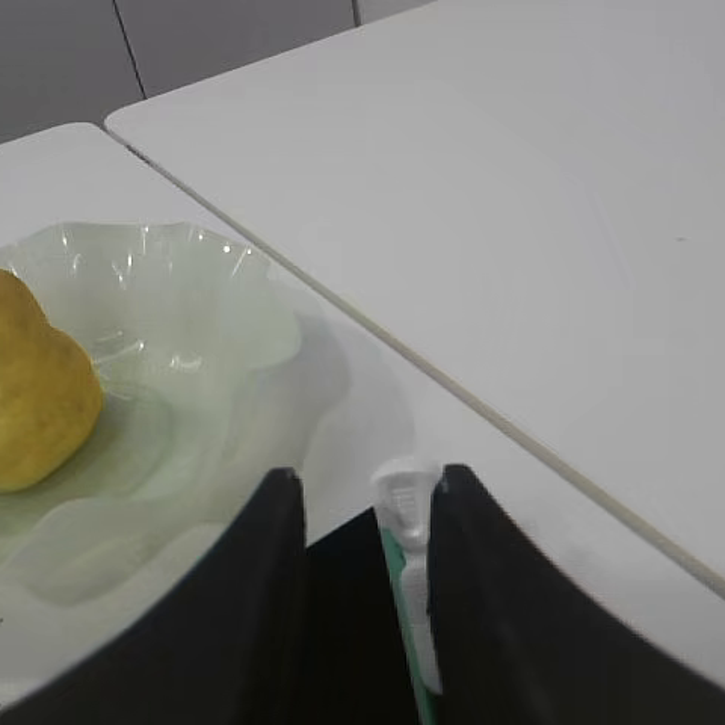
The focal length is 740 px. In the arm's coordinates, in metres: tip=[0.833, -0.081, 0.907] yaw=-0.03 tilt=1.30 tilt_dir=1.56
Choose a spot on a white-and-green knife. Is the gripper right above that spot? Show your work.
White-and-green knife: at (407, 546)
Going straight down, the gripper lands at: (382, 658)
Offset right in the image ≈ 0.007 m
Offset up in the image ≈ 0.013 m
Image right, in the arm's axes = (cos(yaw), sin(yaw)) = (cos(-0.03), sin(-0.03)) = (1.000, -0.030)
Image up, in the arm's axes = (-sin(yaw), cos(yaw)) = (0.030, 1.000)
Move = offset right * image right + offset up * image up = 0.007 * (1.000, -0.030) + 0.013 * (0.030, 1.000) = (0.007, 0.013) m
Goal = tip + move = (0.833, -0.081) + (0.007, 0.013) = (0.840, -0.068) m
Length of the move = sqrt(0.007^2 + 0.013^2) = 0.015 m
Lined up (within 0.02 m)? 0.015 < 0.02, so yes
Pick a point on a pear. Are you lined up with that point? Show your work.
Pear: at (2, 396)
Going straight down, the gripper lands at: (382, 658)
Offset right in the image ≈ -0.144 m
Offset up in the image ≈ 0.132 m
Image right, in the arm's axes = (cos(yaw), sin(yaw)) = (cos(-0.03), sin(-0.03)) = (1.000, -0.030)
Image up, in the arm's axes = (-sin(yaw), cos(yaw)) = (0.030, 1.000)
Move = offset right * image right + offset up * image up = -0.144 * (1.000, -0.030) + 0.132 * (0.030, 1.000) = (-0.140, 0.136) m
Goal = tip + move = (0.833, -0.081) + (-0.140, 0.136) = (0.693, 0.055) m
Length of the move = sqrt((-0.140)^2 + 0.136^2) = 0.195 m
Lined up (within 0.02 m)? 0.195 >= 0.02, so no
